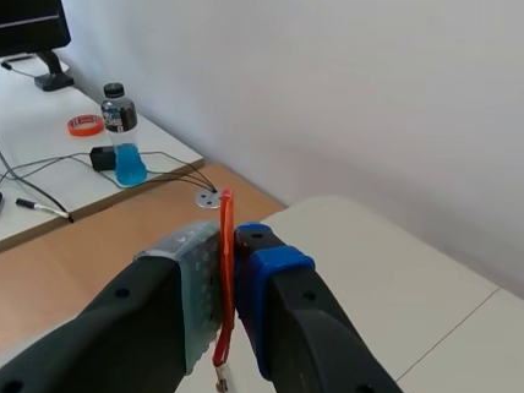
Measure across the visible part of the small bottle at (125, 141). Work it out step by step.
Real span ~ 22.7 cm
Opposite edges: (113, 84), (135, 185)
Span in the image = sqrt((135 - 113)**2 + (185 - 84)**2) = 103 px
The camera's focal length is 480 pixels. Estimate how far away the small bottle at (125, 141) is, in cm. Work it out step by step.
Distance = focal length * real span / span in the image = 480 * 22.7 / 103 = 105.8 cm
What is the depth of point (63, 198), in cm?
103.3
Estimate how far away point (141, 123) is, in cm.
131.2
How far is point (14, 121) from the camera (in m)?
1.308
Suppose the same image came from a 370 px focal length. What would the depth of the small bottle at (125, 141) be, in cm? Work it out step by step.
Distance = focal length * real span / span in the image = 370 * 22.7 / 103 = 81.5 cm
